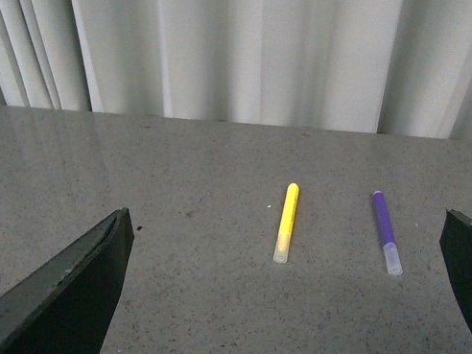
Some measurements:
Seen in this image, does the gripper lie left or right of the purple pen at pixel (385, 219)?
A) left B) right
A)
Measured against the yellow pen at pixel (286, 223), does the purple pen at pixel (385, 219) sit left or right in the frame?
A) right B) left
A)
